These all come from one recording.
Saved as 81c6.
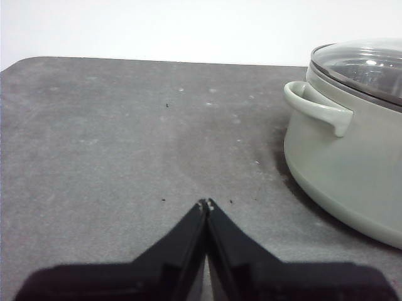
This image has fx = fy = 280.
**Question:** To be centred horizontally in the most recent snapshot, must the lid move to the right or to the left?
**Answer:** Left

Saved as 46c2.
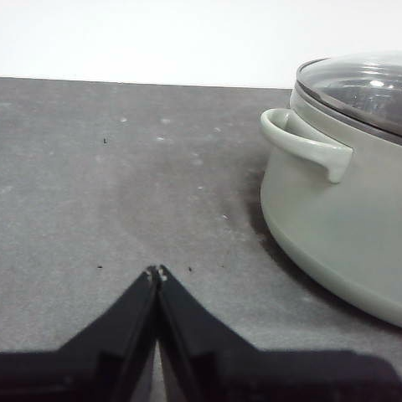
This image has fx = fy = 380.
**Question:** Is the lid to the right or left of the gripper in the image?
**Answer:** Right

